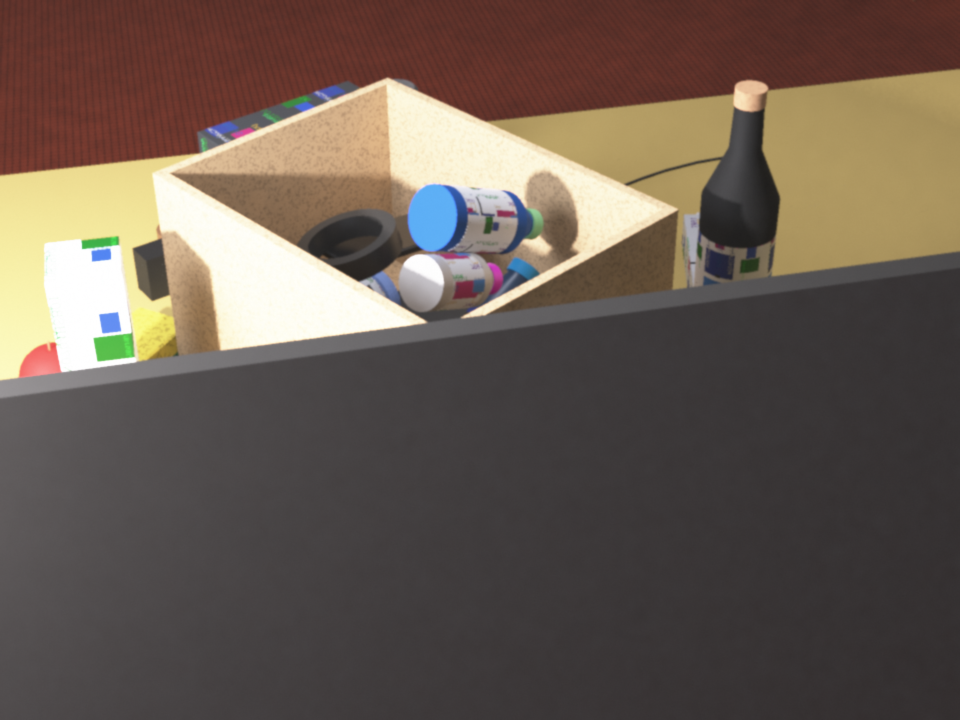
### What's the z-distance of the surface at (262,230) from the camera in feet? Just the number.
4.7

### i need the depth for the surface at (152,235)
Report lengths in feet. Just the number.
6.1

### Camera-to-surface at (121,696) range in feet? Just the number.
3.7

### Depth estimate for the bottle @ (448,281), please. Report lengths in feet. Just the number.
4.6

